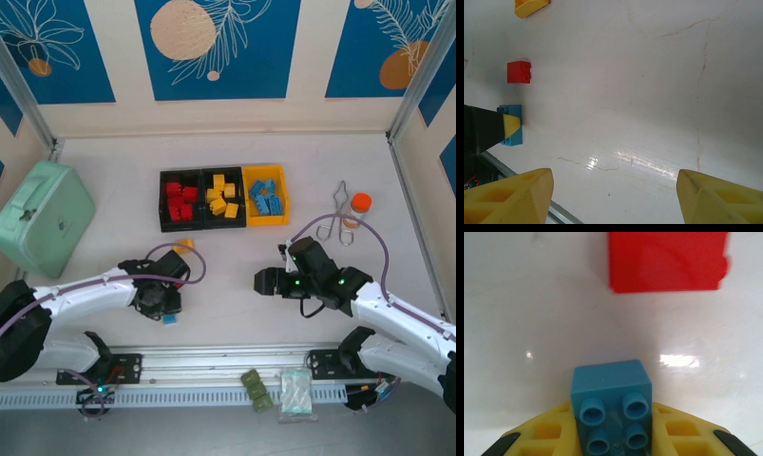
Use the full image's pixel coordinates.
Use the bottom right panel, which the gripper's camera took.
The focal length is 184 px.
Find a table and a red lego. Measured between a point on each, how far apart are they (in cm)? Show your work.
Table: at (534, 325), depth ≈ 7.7 cm
Red lego: at (667, 260), depth ≈ 5.9 cm
Gap across the image ≈ 5.4 cm
Depth gap = 7.7 − 5.9 = 1.8 cm
Straight-line distance = √(gap across the image² + depth gap²) = √(5.4² + 1.8²) = 5.7 cm
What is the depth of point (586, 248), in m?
0.069
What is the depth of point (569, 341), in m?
0.081
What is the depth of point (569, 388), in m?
0.090
